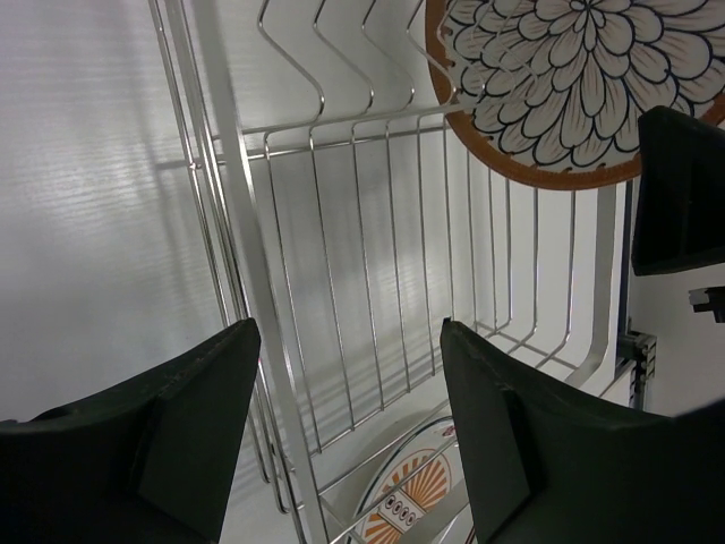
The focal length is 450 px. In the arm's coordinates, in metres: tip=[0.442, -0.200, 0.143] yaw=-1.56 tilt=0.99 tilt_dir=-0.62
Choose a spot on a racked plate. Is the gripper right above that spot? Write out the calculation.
Racked plate: pixel (566, 79)
Going straight down, the gripper lands at: (199, 285)
Error right in the image ~ 0.178 m
Error up in the image ~ 0.114 m
Image right, in the arm's axes = (cos(yaw), sin(yaw)) = (cos(-1.56), sin(-1.56)) = (0.011, -1.000)
Image up, in the arm's axes = (-sin(yaw), cos(yaw)) = (1.000, 0.011)
Move = error right * image right + error up * image up = 0.178 * (0.011, -1.000) + 0.114 * (1.000, 0.011) = (0.116, -0.177) m
New position = tip + move = (0.442, -0.200) + (0.116, -0.177) = (0.558, -0.377) m
Distance to move = sqrt(0.116**2 + (-0.177)**2) = 0.212 m
Lined up (within 0.02 m)? 0.212 >= 0.02, so no
